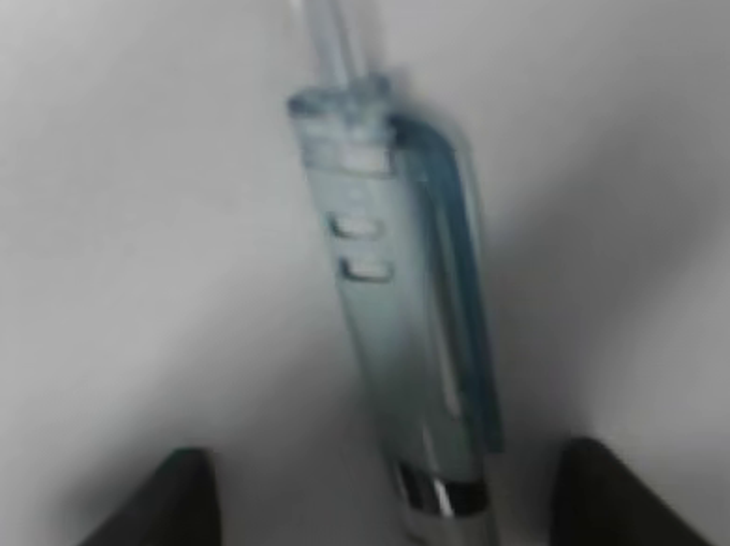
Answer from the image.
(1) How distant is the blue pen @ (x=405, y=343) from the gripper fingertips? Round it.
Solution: roughly 3 cm
